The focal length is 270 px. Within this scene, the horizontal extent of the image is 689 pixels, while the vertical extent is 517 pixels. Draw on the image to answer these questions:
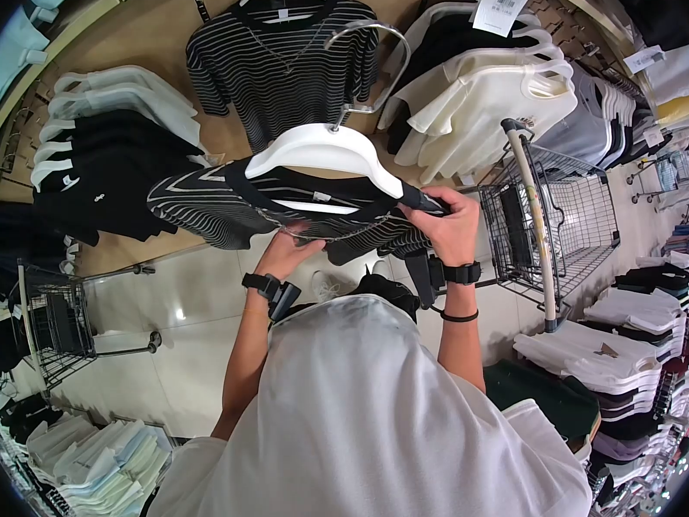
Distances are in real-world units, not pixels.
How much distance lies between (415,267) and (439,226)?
6.1 cm

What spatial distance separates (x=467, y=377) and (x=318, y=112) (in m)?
0.888

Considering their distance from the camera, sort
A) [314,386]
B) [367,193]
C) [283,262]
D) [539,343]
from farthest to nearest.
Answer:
[539,343] > [283,262] > [367,193] > [314,386]

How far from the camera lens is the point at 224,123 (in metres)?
0.853

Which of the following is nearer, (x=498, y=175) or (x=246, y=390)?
(x=246, y=390)

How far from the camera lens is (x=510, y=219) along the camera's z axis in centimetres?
80.1

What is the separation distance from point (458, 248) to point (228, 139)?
0.974 meters

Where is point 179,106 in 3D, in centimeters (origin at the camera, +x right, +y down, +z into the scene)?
(-47.0, -42.6, 56.0)

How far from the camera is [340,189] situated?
30.6 centimetres

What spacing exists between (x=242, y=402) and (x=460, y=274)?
1.076 ft

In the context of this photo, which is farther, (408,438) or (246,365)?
(246,365)

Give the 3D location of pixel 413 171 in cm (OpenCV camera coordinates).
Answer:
(37.5, -47.2, 137.7)

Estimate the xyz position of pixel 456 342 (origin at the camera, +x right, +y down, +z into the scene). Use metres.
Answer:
(0.156, 0.118, 0.338)

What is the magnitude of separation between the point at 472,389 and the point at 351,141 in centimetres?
29.6

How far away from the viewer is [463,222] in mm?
289

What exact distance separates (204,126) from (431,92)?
0.792 m

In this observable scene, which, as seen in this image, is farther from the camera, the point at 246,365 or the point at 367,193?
the point at 246,365

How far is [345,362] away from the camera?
0.296m

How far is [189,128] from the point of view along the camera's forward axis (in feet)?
2.043

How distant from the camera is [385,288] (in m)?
0.591

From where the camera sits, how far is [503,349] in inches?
56.72

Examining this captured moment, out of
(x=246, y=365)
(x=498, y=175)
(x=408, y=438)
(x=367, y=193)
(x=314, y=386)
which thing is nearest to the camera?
(x=408, y=438)

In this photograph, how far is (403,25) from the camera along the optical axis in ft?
1.775
